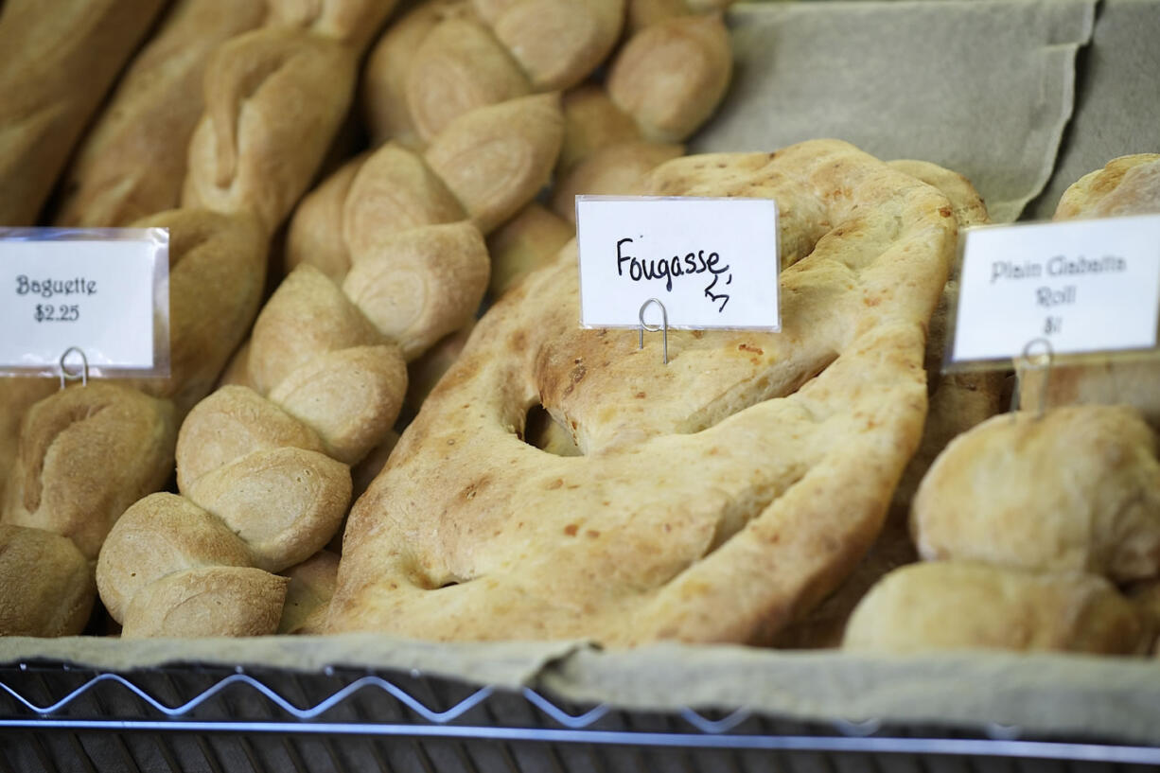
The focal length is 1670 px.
depth order pixel (1060,574) vs the fougasse bread @ (672,438) - farther: The fougasse bread @ (672,438).
depth order pixel (51,302) vs the white price card @ (678,261) - farther: Pixel (51,302).
depth order pixel (260,430) vs the wire clip stand @ (1037,366) - farther: Pixel (260,430).
pixel (854,326) z distance from camera: 28.5 inches.
distance between the wire clip stand @ (1037,366) and the white price card @ (678,261): 6.4 inches.
